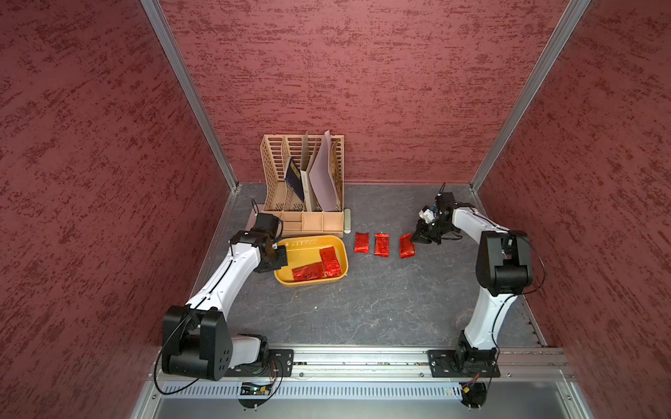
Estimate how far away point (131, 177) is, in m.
0.669
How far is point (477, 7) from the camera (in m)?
0.725
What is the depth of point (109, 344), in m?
0.610
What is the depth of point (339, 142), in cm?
104.2
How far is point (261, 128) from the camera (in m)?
1.037
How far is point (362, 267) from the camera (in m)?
0.959
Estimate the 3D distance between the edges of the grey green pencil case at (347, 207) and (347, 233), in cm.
11.1
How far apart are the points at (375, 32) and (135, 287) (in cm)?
100.0
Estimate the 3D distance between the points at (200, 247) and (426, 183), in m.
1.061
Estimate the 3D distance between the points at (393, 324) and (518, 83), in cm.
94.5
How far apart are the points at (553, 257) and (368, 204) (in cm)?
68.3
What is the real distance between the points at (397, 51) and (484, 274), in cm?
70.9
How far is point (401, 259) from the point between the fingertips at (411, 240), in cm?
8.2
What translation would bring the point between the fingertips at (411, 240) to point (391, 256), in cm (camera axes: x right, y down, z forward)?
-7.5, 6.0, 0.4
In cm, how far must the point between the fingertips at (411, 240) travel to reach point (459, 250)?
20.9
